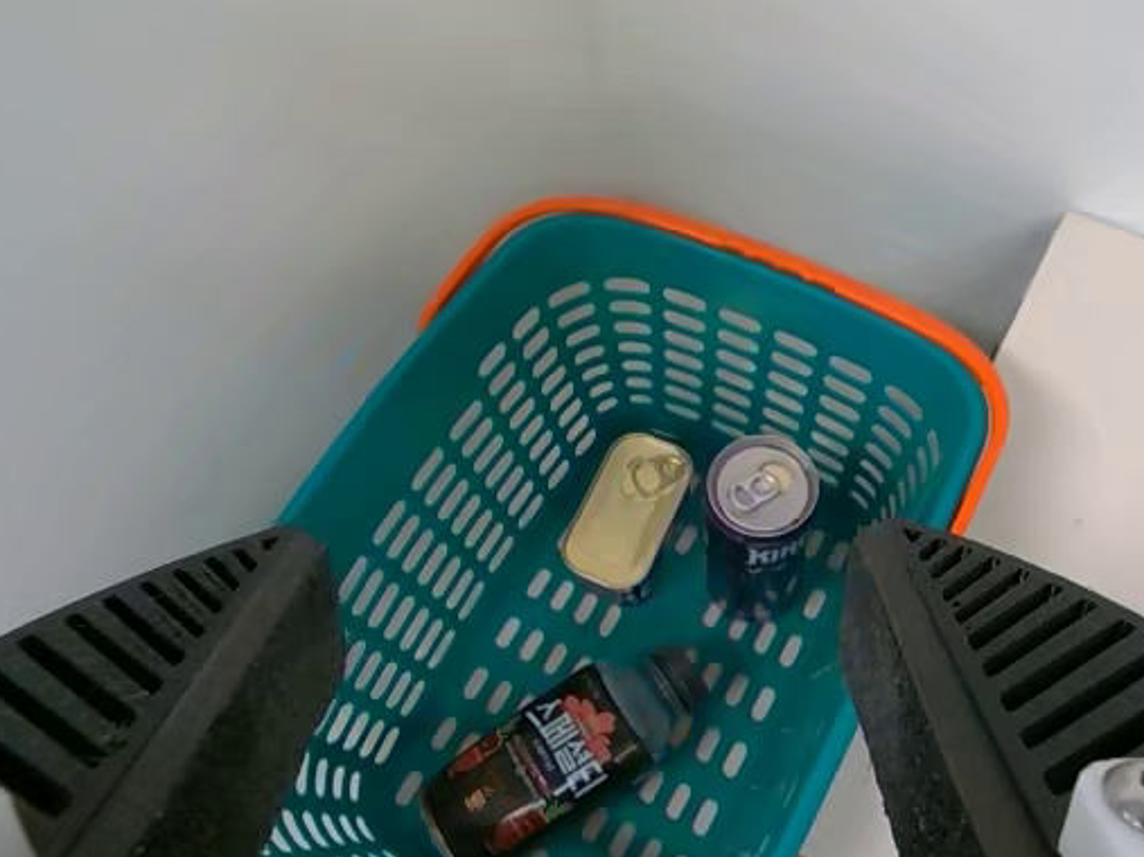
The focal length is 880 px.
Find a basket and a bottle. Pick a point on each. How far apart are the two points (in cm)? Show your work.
Basket: at (596, 323), depth ≈ 53.1 cm
Bottle: at (605, 725), depth ≈ 47.0 cm
Gap in the image plane ≈ 22.4 cm
Depth gap = 53.1 − 47.0 = 6.1 cm
Total distance = √(gap in the image plane² + depth gap²) = √(22.4² + 6.1²) = 23.2 cm
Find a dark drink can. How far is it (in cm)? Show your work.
Location: (761, 488)
Edge pixels: (706, 515), (804, 535)
Size in the image = √((804 − 706)² + (535 − 515)²) = 100 px
Real size ≈ 4.8 cm
Depth = focal length × real size / size in the image = 880 × 4.8 / 100 = 42.2 cm
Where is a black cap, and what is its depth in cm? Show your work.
Location: (678, 664)
Edge pixels: (668, 648), (703, 698)
Size in the image = √((703 − 668)² + (698 − 648)²) = 61 px
Real size ≈ 3.5 cm
Depth = focal length × real size / size in the image = 880 × 3.5 / 61 = 50.5 cm
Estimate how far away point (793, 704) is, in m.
0.528
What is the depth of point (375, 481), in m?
0.425
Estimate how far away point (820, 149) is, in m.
0.564
